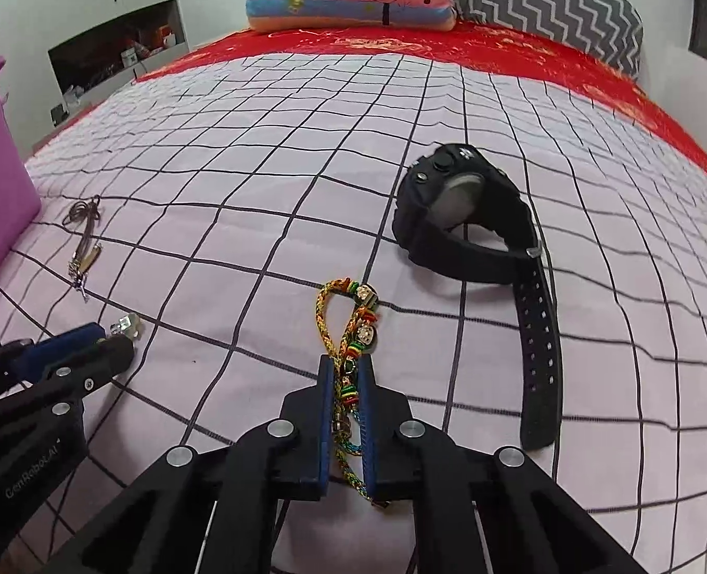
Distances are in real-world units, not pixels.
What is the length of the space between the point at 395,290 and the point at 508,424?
7.5 cm

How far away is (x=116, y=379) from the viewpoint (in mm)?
115

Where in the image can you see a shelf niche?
(117, 51)

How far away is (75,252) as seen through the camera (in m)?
0.16

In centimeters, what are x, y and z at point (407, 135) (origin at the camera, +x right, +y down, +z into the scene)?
(4.4, -12.2, 23.5)

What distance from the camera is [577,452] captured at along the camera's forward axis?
0.09 m

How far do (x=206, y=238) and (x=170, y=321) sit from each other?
0.173 feet

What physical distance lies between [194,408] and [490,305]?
0.13 meters

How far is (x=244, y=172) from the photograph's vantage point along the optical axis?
0.660 ft

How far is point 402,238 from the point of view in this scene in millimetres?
141

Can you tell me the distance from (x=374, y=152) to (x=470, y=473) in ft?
0.68

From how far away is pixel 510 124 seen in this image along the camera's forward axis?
0.26m

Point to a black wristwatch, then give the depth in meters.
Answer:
(472,220), 0.161 meters

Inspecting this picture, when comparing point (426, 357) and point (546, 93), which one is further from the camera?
point (546, 93)

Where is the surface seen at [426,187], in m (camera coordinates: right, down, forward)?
(0.030, -0.041, 0.124)

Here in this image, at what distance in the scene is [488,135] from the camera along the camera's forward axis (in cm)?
23.8

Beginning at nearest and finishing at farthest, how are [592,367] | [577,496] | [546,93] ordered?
[577,496]
[592,367]
[546,93]

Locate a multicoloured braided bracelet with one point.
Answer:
(342, 327)

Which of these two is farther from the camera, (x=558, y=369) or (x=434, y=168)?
(x=434, y=168)

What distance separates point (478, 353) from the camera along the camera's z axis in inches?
4.78
